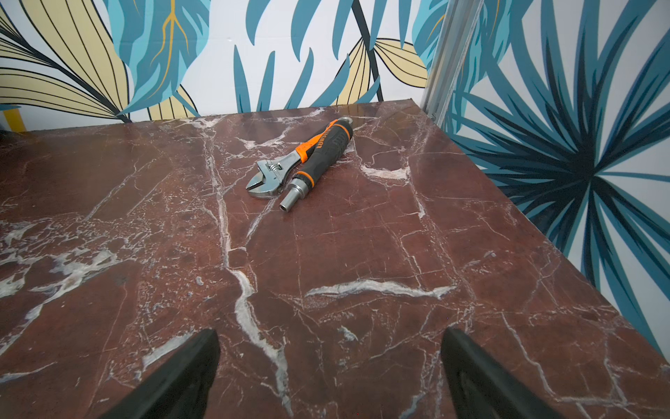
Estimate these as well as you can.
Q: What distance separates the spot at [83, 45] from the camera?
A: ~31.7 cm.
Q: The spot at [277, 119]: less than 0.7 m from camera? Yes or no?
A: Yes.
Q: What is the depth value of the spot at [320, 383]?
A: ~16.2 cm.
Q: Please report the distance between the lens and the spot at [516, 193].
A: ~32.7 cm.
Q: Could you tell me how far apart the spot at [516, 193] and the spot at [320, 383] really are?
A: ~34.1 cm.
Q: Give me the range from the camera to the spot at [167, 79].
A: ~36.2 cm.
